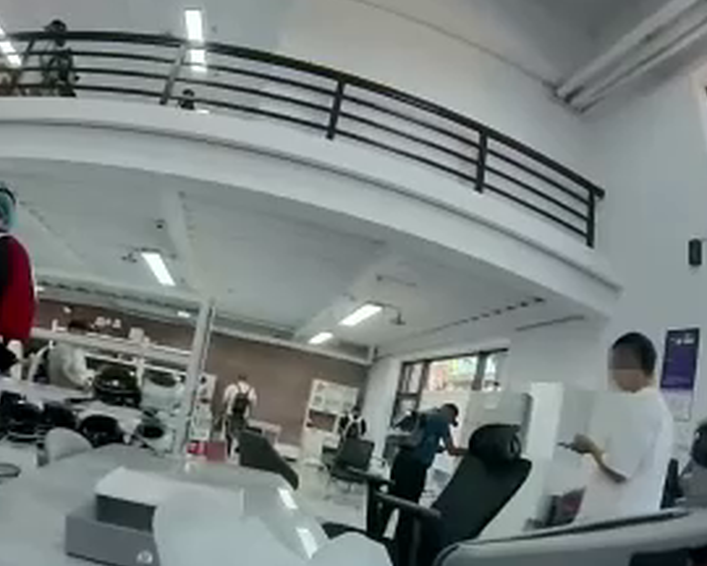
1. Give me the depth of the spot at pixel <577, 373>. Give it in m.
Roughly 3.550 m from the viewpoint.
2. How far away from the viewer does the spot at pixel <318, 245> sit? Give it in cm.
Around 415.5 cm.
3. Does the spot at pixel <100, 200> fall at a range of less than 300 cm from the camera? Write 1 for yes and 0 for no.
0
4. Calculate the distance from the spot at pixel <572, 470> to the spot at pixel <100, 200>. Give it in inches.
Just about 195.3 in.
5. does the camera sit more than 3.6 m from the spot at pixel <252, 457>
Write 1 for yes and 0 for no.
0
